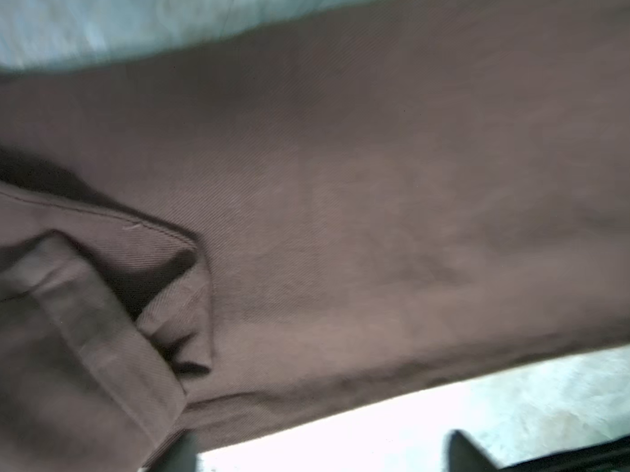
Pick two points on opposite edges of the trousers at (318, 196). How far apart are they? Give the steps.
Actual size ≈ 23.1 cm
Opposite edges: (290, 22), (352, 407)
Size in pixels = √((352 − 290)² + (407 − 22)²) = 390 px
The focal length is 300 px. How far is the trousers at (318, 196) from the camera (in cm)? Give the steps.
Depth = focal length × actual size / size in pixels = 300 × 23.1 / 390 = 17.8 cm
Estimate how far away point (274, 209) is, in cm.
17.8
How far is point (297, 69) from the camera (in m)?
0.159
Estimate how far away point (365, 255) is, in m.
0.195
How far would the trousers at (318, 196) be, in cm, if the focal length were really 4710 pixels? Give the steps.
Depth = focal length × actual size / size in pixels = 4710 × 23.1 / 390 = 279.0 cm
